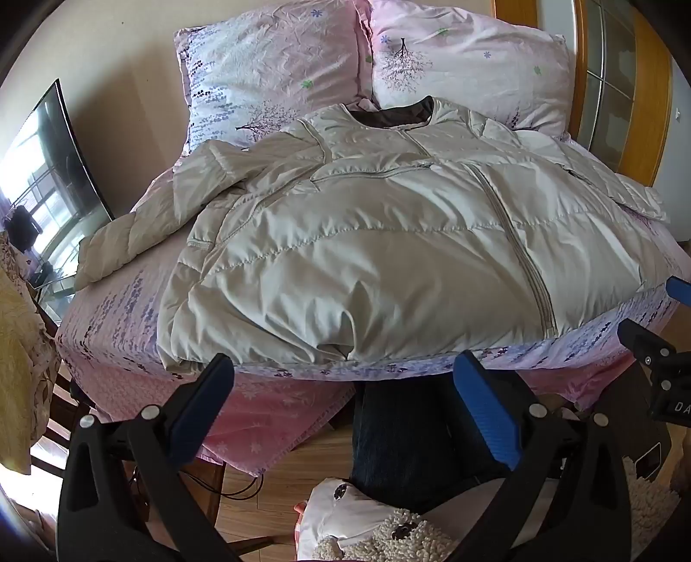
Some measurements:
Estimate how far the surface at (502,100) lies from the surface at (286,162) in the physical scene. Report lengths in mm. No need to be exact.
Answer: 508mm.
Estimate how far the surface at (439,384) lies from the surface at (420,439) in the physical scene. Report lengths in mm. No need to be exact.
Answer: 100mm.
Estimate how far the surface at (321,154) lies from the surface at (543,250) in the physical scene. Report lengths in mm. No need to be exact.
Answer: 290mm.
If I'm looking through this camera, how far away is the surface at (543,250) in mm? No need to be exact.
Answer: 178mm.
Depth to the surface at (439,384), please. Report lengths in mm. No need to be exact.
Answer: 389mm.
